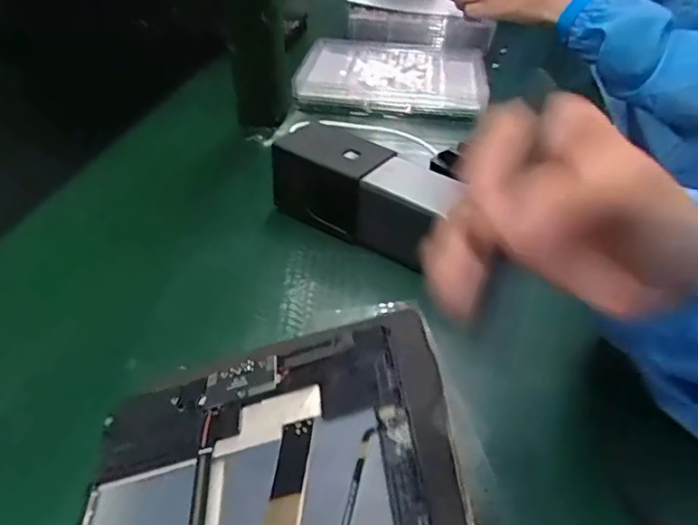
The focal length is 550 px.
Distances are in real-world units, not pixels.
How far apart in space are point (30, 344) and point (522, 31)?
0.62m

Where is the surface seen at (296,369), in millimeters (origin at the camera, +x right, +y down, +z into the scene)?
(-25, 51, 262)

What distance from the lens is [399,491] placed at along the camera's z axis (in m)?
0.20

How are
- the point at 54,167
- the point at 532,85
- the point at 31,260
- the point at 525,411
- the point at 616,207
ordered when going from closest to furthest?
the point at 616,207 < the point at 525,411 < the point at 31,260 < the point at 532,85 < the point at 54,167

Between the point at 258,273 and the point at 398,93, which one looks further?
the point at 398,93

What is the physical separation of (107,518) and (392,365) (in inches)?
5.49

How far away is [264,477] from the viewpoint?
225 mm

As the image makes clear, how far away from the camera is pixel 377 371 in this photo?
0.24m

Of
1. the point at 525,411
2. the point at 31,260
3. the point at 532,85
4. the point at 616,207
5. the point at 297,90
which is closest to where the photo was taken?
the point at 616,207

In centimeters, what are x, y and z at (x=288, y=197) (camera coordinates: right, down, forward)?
(-4.8, -5.1, 43.4)

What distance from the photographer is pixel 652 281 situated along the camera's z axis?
0.654ft

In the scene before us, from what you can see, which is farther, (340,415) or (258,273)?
(258,273)

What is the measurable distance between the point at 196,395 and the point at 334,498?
0.10m

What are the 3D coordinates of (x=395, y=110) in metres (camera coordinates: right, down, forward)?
(0.051, -0.164, 0.593)

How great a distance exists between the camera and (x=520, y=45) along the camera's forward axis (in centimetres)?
68.2

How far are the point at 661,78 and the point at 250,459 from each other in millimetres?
617

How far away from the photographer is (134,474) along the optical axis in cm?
24.7

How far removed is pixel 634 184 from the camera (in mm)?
177

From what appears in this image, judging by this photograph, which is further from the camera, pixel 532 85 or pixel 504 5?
pixel 532 85

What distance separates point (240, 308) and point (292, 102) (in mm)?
311

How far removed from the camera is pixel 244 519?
21.5 centimetres

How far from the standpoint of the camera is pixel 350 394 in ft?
0.79

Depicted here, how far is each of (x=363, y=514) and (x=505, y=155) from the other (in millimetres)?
136
